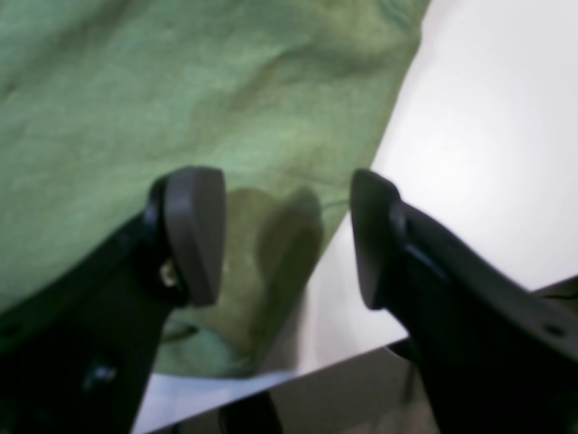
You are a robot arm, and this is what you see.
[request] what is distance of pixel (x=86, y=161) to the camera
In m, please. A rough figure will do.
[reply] 0.14 m
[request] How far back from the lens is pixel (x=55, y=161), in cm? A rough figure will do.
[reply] 14 cm
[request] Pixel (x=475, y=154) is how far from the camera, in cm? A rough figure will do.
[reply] 15 cm
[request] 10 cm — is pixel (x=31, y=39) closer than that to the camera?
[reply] no
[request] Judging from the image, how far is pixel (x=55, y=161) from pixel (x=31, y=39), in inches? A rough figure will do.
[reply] 2 in
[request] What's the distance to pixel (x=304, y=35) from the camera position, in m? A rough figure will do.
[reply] 0.14 m
